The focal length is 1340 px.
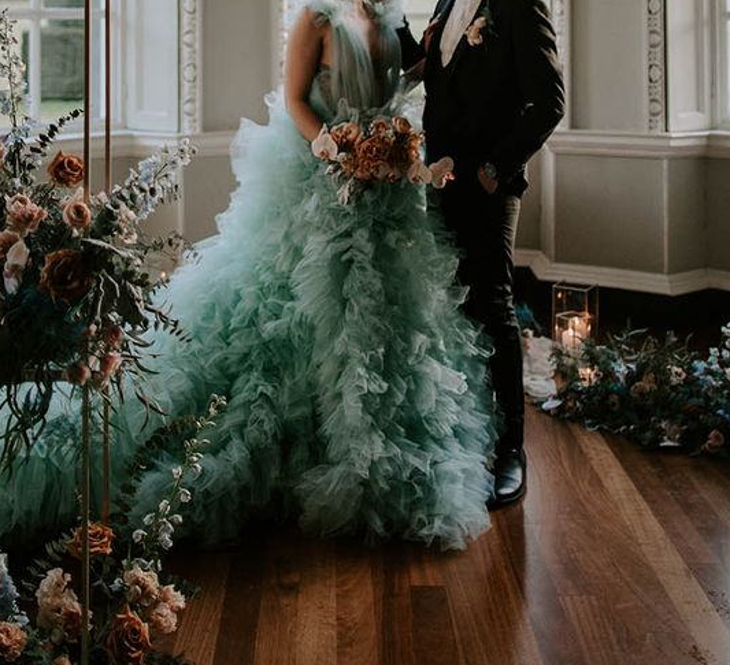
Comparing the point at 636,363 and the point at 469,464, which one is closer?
the point at 469,464

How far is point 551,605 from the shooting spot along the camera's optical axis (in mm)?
3016

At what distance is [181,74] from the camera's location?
5542 mm

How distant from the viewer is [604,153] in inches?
227

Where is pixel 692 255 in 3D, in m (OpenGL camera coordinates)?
(1.40, 0.33, -5.77)

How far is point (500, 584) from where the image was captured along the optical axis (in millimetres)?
3134

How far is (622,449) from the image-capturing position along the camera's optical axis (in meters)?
4.23

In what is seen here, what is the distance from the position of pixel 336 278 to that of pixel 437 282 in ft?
0.89

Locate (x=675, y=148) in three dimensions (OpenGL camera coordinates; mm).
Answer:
(1303, 773, -5628)

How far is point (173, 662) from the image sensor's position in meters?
1.99

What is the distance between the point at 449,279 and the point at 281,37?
2406mm

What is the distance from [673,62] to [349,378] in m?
2.87

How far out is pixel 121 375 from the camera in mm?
2106

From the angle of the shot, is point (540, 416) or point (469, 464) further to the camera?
point (540, 416)

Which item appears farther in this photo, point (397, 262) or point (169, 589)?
point (397, 262)

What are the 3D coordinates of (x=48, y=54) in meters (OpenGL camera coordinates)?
(-1.27, 1.12, -5.36)

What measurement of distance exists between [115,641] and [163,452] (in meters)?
1.47

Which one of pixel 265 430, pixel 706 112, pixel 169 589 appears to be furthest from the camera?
pixel 706 112

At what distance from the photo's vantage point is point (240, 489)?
3.41 meters

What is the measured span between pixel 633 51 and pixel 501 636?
3427mm

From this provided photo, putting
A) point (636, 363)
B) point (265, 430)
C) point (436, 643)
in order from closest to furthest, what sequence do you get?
point (436, 643), point (265, 430), point (636, 363)

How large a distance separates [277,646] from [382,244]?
116 cm

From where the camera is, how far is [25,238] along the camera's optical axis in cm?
188
